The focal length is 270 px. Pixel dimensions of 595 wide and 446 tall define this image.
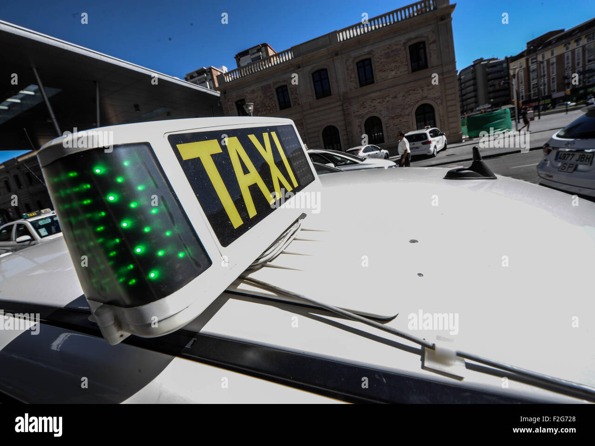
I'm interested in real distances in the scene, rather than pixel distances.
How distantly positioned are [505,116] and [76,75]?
85.6 ft

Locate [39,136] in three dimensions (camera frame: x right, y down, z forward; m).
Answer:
(-14.69, -4.92, 15.48)

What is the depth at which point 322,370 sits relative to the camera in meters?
0.80

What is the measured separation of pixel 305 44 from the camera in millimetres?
21441

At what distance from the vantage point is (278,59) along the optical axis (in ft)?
73.6

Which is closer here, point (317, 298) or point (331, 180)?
point (317, 298)

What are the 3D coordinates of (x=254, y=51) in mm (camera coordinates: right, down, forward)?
(-9801, -38618, 61698)

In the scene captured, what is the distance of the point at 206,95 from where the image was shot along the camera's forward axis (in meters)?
15.9

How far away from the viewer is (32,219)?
7.42 m

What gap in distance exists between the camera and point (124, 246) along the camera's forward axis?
763 millimetres

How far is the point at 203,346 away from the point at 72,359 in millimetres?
500

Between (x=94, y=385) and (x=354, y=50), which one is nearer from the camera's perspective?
(x=94, y=385)

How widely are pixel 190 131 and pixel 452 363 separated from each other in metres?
1.14

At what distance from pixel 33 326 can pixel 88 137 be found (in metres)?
1.03

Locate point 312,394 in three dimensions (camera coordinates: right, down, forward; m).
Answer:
(0.04, 0.48, 0.76)

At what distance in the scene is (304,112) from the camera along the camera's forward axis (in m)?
23.1

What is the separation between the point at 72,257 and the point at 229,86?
26.5m

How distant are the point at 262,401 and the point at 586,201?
2333 mm

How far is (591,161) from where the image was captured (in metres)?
3.23

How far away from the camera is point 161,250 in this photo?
805mm
